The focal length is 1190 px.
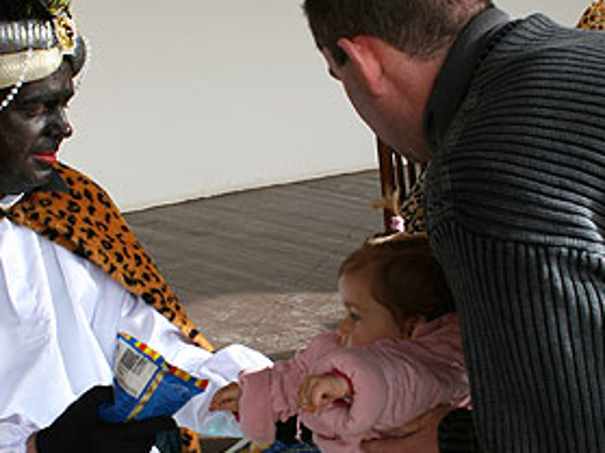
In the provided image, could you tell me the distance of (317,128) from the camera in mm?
9378

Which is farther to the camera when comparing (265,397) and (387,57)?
(265,397)

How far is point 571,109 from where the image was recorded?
129 centimetres

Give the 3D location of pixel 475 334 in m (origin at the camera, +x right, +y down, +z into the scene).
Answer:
(0.19, 0.12, 1.31)

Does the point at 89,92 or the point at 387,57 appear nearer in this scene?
the point at 387,57

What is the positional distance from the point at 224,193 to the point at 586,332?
762 cm

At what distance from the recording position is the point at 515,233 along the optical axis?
1.25 metres

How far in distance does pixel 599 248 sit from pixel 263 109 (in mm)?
7779

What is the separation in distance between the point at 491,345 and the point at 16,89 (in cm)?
127

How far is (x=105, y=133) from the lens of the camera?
796 cm

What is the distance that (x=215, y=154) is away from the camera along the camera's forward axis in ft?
28.6

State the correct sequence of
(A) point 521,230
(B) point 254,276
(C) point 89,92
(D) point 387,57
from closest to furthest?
(A) point 521,230 → (D) point 387,57 → (B) point 254,276 → (C) point 89,92

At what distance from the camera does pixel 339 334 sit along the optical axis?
6.69ft

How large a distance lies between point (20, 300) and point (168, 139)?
6123 millimetres

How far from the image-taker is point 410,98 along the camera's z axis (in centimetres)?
156

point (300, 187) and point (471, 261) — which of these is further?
point (300, 187)

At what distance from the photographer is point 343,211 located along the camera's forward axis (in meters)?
8.10

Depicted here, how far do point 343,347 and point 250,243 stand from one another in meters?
5.25

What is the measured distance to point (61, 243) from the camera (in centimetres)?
234

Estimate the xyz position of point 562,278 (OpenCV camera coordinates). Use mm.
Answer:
(272, 54, 1239)

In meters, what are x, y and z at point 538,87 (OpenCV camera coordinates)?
(0.26, -0.15, 1.32)

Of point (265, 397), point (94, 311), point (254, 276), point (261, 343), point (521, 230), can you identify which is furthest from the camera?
point (254, 276)

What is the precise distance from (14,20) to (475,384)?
4.30 ft
